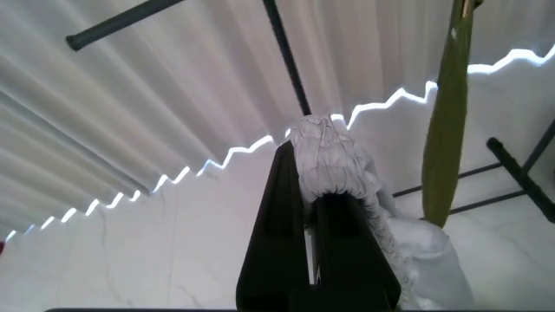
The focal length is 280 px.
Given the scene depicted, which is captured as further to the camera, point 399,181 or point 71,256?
point 71,256

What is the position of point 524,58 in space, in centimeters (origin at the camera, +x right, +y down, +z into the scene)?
(133.2, -52.4, 148.9)

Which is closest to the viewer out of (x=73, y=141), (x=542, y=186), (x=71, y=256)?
(x=542, y=186)

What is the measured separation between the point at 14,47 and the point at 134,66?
1.363ft

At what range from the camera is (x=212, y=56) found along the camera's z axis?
1.264m

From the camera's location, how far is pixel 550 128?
0.906m

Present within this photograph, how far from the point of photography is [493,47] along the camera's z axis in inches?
56.98

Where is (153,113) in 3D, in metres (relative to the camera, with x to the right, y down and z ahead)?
(-0.620, -0.221, 1.422)

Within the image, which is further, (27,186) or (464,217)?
(27,186)

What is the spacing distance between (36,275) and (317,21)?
2245 millimetres

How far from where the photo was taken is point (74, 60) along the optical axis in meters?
1.143

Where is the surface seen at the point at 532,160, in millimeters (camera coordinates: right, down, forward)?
(962, 17, 1041)

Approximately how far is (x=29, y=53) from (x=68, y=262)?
130.4 centimetres

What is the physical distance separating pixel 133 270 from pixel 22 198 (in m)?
0.890

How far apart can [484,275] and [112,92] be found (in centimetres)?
170.6

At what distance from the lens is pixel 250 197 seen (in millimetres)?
1572

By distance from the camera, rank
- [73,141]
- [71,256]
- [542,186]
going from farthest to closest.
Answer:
[71,256], [73,141], [542,186]

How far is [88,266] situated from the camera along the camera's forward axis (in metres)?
1.681

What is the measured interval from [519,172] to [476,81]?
60.7cm

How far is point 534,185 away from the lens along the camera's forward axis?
1.106m

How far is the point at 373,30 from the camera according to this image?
126.8 centimetres

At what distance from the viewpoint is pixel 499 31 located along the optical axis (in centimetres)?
138.0

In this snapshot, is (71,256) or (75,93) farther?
(71,256)
